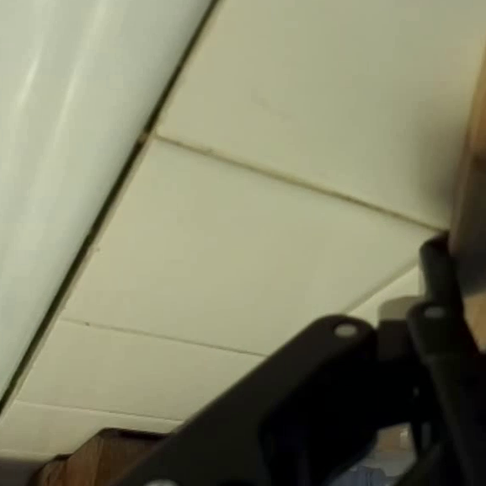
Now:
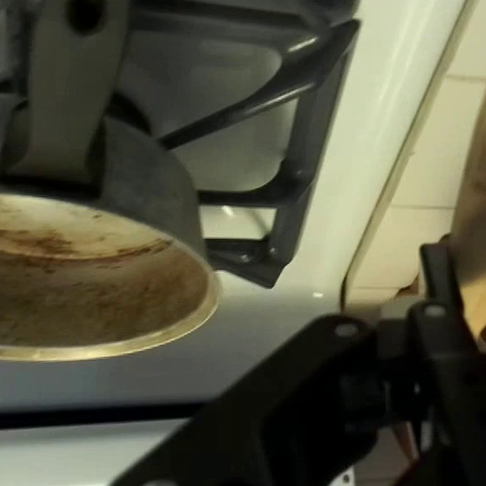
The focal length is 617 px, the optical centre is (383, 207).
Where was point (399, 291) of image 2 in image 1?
[57, 456]
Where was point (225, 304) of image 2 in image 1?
out of view
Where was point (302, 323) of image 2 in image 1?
out of view
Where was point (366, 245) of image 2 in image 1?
out of view
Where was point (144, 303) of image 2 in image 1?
out of view
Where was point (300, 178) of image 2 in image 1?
out of view
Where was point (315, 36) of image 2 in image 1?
out of view
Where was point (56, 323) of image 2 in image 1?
out of view
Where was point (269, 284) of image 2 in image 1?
out of view
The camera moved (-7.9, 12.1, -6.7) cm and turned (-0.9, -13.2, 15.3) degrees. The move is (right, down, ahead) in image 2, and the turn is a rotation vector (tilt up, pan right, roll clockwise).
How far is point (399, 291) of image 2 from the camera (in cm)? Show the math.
In image 1: (57, 456)
Lens distortion: small
With the camera's turn undone = (57, 456) rotated by (0.9, 13.2, -15.3) degrees = (289, 480)
Disparity in y = 480 - 291 = 189 px
Pixels from centre = 480 - 207 = 273 px
Depth = (focal length * move down - pixels from centre * move ahead) / disparity = (617 * 12.1 - 273 * (-6.7)) / 189 = (7465.7 - (-1829.1)) / 189 = 9294.8 / 189 = 49.2 cm
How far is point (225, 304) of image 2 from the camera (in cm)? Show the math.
In image 1: out of view, so can't triangulate
Depth ≈ 47.5 cm
